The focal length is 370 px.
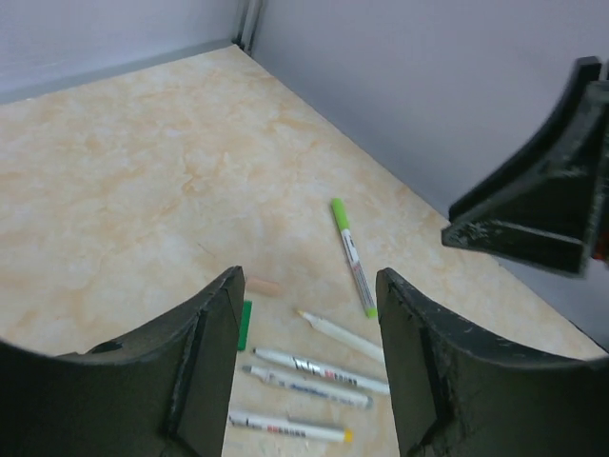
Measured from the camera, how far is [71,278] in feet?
0.95

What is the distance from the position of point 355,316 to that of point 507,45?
0.34m

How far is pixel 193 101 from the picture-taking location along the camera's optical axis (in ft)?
1.50

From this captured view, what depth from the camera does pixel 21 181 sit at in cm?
32.2

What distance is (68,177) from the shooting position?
1.114ft

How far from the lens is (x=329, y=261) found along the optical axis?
0.39 meters

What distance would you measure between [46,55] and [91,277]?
0.27 m

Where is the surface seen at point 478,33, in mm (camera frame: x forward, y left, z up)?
(419, -192, 222)

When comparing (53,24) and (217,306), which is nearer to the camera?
(217,306)

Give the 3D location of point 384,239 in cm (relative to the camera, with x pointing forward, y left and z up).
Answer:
(43.4, -8.8, -1.2)

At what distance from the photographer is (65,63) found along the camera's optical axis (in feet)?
1.37

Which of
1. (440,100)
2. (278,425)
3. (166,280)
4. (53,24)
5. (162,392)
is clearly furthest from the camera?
(440,100)

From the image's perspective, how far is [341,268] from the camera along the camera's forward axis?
0.39 metres

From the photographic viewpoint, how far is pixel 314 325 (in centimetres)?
33.6

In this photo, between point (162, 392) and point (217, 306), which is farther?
point (217, 306)

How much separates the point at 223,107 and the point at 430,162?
0.29 metres

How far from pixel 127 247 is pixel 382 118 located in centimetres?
38.5
